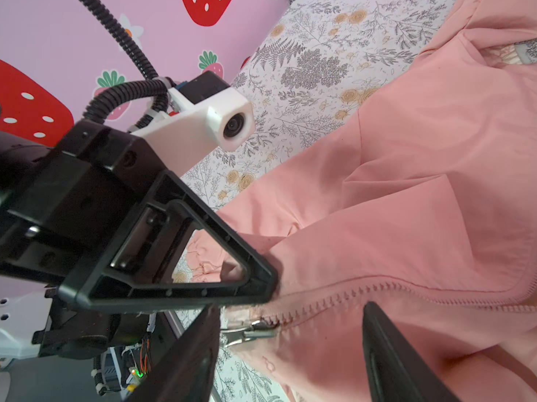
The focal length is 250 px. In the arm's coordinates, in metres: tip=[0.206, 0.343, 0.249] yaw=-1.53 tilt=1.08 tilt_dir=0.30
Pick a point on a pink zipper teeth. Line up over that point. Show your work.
Pink zipper teeth: at (278, 319)
Where the gripper would land: (315, 323)
Error right in the picture ≈ -0.015 m
Error up in the picture ≈ 0.002 m
Picture right, in the arm's axes = (cos(yaw), sin(yaw)) = (cos(-1.53), sin(-1.53)) = (0.041, -0.999)
Picture up, in the arm's axes = (-sin(yaw), cos(yaw)) = (0.999, 0.041)
Move = error right × picture right + error up × picture up = -0.015 × (0.041, -0.999) + 0.002 × (0.999, 0.041) = (0.001, 0.015) m
New position = tip + move = (0.206, 0.343) + (0.001, 0.015) = (0.207, 0.358) m
Distance to move = √(0.001² + 0.015²) = 0.015 m
Lined up before the move (within 0.02 m)? 0.015 < 0.02, so yes
